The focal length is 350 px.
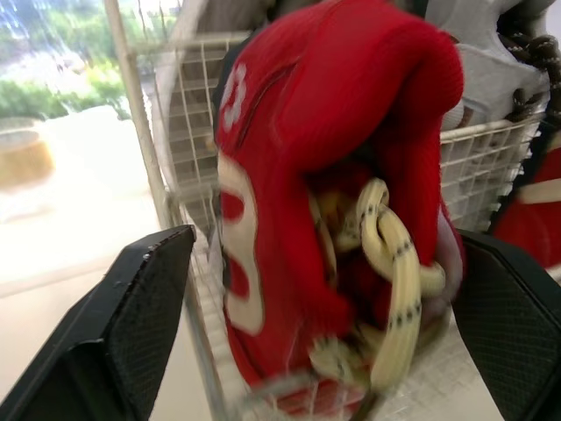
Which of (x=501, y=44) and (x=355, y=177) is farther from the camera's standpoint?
(x=501, y=44)

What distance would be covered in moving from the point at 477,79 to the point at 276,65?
0.118 meters

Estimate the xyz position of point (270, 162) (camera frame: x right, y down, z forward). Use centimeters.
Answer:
(-0.2, -0.9, 7.0)

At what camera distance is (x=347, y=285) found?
7.5 centimetres

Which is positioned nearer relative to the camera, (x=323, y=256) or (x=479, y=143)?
(x=323, y=256)

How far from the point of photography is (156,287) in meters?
0.074

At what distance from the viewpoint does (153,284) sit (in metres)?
0.072

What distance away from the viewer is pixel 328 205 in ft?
0.254

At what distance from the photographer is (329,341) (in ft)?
0.241

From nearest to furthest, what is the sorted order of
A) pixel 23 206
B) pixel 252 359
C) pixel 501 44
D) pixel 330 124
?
pixel 330 124, pixel 252 359, pixel 501 44, pixel 23 206

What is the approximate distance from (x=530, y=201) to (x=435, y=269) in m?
0.141

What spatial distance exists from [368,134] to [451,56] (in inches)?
0.82

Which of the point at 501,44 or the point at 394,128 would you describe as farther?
the point at 501,44

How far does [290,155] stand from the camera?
0.065 metres

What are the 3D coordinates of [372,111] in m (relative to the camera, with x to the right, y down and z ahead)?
(0.016, -0.017, 0.061)

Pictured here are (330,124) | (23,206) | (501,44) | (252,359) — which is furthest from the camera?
(23,206)

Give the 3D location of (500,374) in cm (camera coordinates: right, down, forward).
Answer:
(4.6, 3.5, 7.1)

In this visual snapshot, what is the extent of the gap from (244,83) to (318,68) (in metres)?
0.027

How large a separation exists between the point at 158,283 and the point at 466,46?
0.510 ft

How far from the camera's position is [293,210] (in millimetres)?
68

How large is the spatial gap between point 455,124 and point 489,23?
43 mm

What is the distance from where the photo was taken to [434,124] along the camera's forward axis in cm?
7.0

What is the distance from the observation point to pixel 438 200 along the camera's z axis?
2.94 inches
